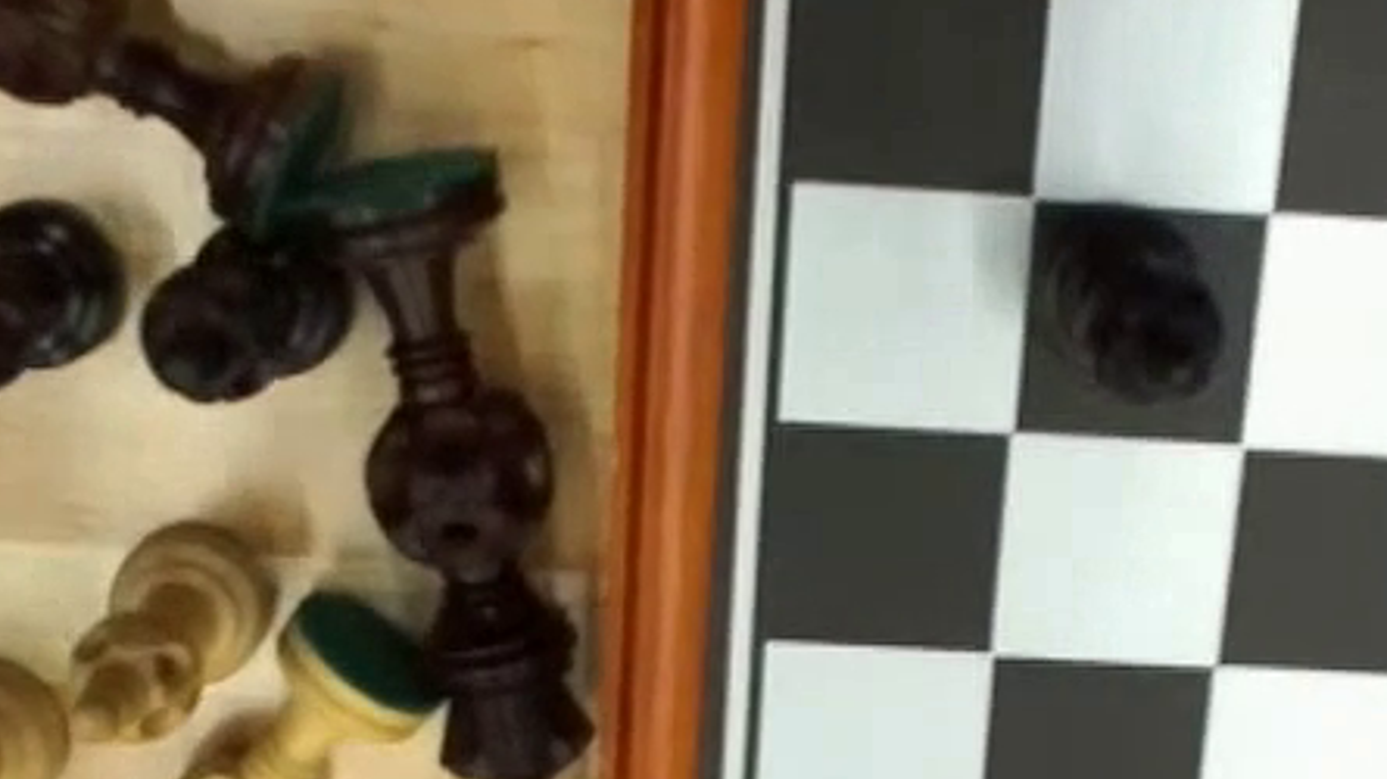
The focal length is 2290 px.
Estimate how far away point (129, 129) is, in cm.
38.2
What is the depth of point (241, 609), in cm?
39.6
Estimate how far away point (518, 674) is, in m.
0.386
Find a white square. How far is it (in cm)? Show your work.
Position in the image: (1170, 45)
Opposite edges: (1046, 69), (1288, 90)
Span in the image = √((1288 - 1046)² + (90 - 69)²) = 243 px
Real span ≈ 3.9 cm
Depth = focal length × real span / span in the image = 2290 × 3.9 / 243 = 36.8 cm
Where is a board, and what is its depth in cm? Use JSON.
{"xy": [1310, 752], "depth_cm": 40.3}
